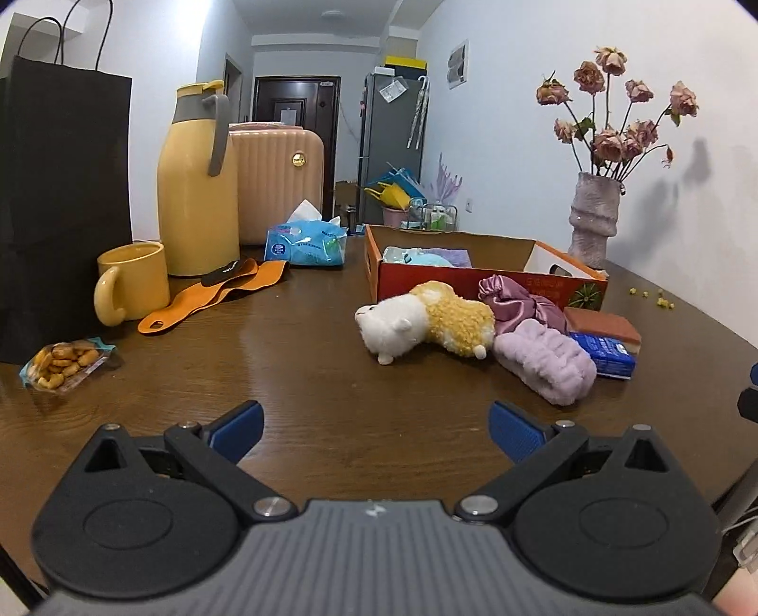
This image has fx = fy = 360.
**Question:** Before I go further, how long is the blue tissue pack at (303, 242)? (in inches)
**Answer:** 5.1 inches

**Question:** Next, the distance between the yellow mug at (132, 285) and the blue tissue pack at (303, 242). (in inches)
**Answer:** 11.2 inches

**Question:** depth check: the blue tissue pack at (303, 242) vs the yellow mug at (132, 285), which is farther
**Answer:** the blue tissue pack

